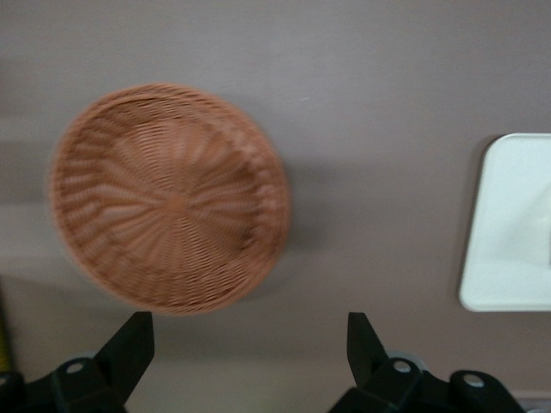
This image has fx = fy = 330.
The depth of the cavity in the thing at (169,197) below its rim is 4.6 centimeters.
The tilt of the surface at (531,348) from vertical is 90°.
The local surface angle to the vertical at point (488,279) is 90°.
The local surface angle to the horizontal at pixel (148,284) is 53°.
